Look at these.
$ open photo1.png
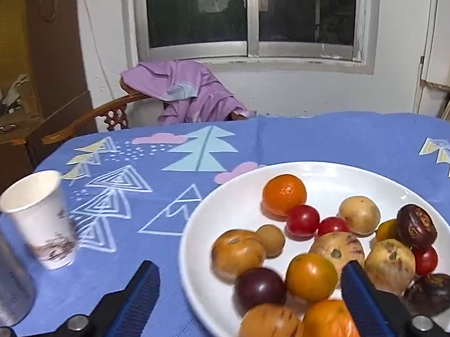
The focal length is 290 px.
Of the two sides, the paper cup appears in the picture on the left.
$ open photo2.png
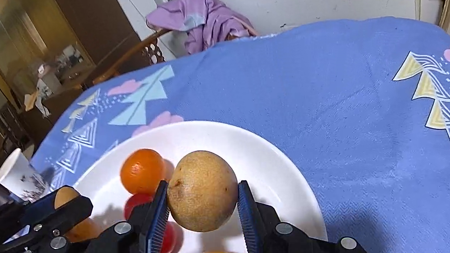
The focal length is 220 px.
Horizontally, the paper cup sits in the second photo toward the left.
